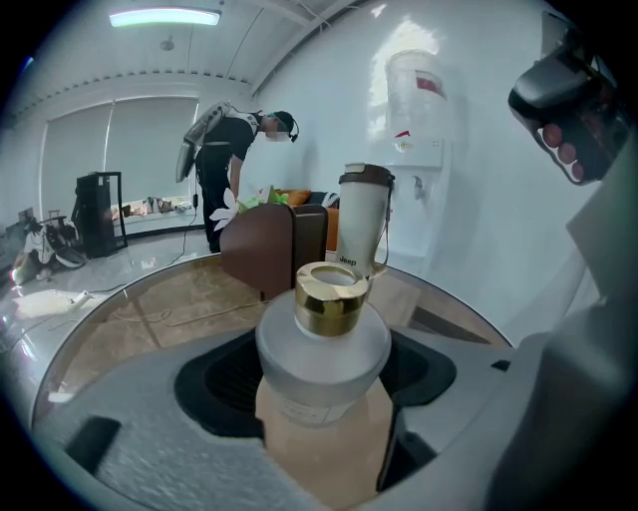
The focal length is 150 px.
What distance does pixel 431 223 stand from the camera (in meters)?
0.418

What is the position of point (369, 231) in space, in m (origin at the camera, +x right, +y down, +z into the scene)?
(0.075, -0.035, 0.221)

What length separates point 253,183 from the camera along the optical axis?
228.7cm

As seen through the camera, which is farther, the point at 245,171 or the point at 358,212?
the point at 245,171

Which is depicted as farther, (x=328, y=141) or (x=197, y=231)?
(x=197, y=231)

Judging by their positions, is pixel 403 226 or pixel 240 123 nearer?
pixel 403 226

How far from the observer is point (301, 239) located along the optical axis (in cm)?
17.8

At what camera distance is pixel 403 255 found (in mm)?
496

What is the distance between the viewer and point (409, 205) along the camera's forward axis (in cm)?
45.9

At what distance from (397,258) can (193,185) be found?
3.130 metres

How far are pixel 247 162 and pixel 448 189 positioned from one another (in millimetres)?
3125

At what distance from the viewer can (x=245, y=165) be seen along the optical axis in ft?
8.294

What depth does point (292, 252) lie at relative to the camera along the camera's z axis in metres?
0.169

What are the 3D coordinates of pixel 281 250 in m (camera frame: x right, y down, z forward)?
(-0.045, -0.004, 0.174)

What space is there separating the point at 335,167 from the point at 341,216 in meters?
0.999

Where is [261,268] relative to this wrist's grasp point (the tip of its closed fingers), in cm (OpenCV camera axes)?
(-8.9, -3.2, 9.0)

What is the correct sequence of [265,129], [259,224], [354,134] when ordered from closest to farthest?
[259,224]
[354,134]
[265,129]

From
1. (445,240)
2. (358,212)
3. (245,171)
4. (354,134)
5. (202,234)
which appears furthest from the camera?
(245,171)

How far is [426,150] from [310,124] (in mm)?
1252

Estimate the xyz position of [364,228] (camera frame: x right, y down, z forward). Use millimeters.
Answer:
(67, -39, 219)

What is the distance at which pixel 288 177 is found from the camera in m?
1.506

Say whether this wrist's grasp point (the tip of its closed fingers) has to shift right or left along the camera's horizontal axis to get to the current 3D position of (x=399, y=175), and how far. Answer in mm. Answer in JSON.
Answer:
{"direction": "right", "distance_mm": 266}

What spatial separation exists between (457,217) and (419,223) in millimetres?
321

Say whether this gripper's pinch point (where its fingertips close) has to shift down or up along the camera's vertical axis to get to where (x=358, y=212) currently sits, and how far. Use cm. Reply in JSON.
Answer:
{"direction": "up", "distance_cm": 11.5}

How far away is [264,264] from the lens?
0.637ft

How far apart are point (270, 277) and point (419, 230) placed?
48.9 cm

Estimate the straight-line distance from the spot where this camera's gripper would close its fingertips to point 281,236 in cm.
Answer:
10.8
